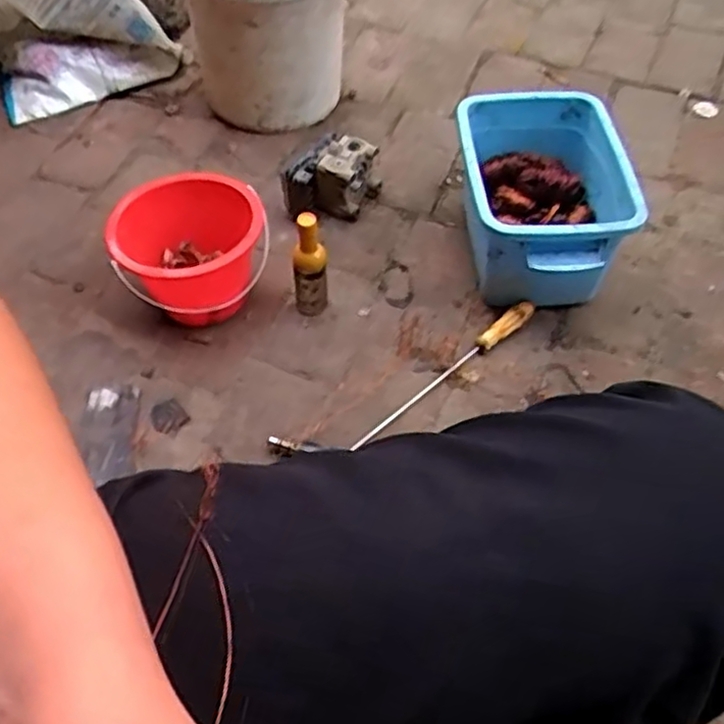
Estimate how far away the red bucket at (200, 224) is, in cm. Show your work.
Edges: (105, 249), (269, 249)
Actual span ≈ 22.0 cm
Apparent span = 269 - 105 = 164 px
Focal length ≈ 730 px
Distance = focal length × actual span / apparent span = 730 × 22.0 / 164 = 97.9 cm
